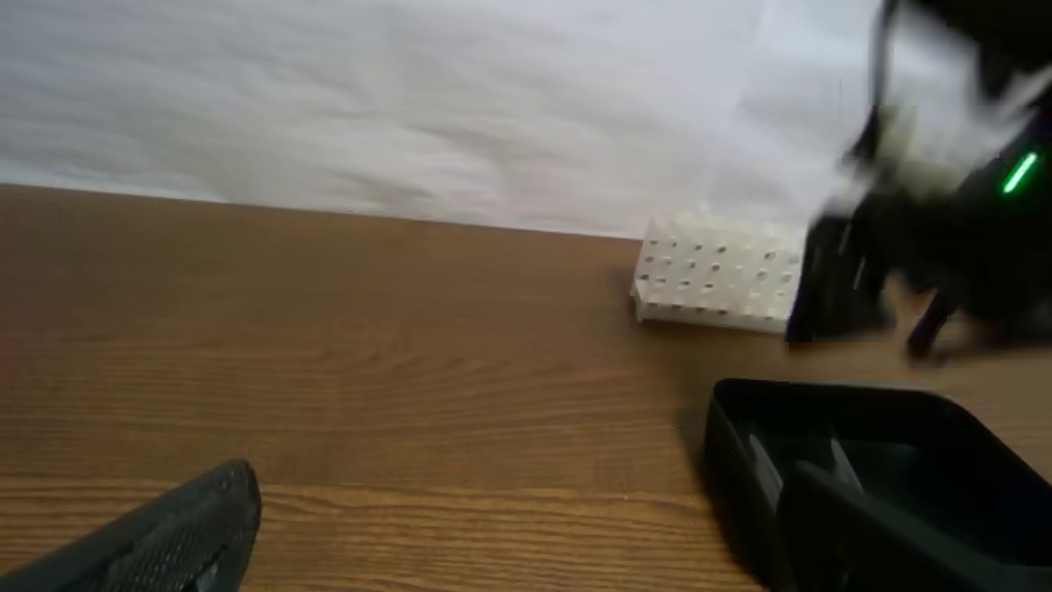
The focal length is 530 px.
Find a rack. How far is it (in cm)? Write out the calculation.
Location: (724, 273)
Opposite edges: (711, 325), (722, 215)
Size in pixels = √((722 − 711)² + (325 − 215)²) = 111 px
Real size ≈ 10.2 cm
Distance = focal length × real size / size in pixels = 530 × 10.2 / 111 = 48.7 cm
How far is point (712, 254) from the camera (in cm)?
46.5
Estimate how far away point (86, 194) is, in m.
0.579
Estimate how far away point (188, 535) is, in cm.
7.7
